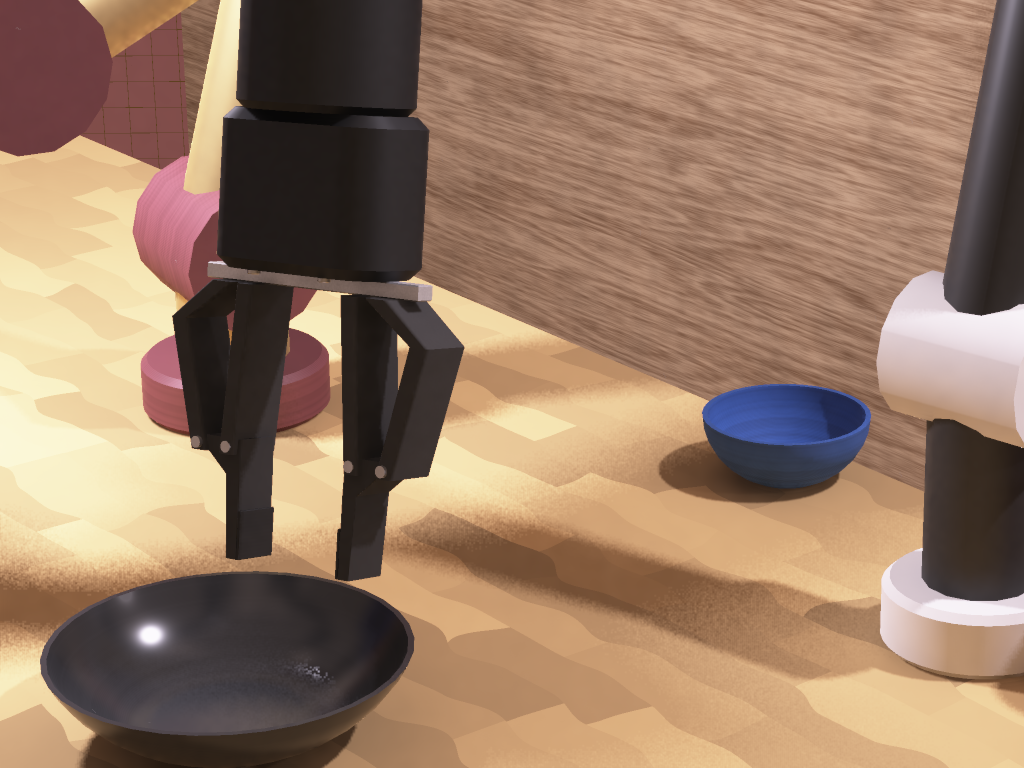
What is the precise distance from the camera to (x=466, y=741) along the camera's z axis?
1.401 meters

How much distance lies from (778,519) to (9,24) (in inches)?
19.79

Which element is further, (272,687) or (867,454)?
(867,454)

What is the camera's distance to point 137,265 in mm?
2084

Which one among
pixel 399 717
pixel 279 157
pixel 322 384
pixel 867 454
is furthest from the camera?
pixel 867 454

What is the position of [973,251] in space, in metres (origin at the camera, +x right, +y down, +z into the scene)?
(0.222, -0.064, 1.412)

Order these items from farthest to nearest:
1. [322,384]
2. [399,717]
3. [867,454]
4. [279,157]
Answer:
[867,454]
[322,384]
[399,717]
[279,157]

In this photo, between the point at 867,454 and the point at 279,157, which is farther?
the point at 867,454

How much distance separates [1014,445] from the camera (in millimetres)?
1428

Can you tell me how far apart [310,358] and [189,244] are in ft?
0.386

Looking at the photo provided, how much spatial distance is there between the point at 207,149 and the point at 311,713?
0.447 metres

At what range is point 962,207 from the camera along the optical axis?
1420mm

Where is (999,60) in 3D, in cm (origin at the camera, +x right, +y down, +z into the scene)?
(23.3, -15.4, 140.3)

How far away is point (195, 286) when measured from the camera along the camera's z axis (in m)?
1.730

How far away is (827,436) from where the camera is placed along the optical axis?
1.720 metres

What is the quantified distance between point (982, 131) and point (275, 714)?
1.449 ft

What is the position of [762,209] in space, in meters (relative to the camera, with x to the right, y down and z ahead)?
(0.196, -0.136, 2.295)

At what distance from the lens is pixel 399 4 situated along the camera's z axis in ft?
3.494

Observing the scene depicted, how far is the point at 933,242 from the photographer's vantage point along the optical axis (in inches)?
84.60

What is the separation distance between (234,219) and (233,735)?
32.2 centimetres

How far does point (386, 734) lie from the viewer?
141.0 cm

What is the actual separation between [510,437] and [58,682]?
1.446 ft
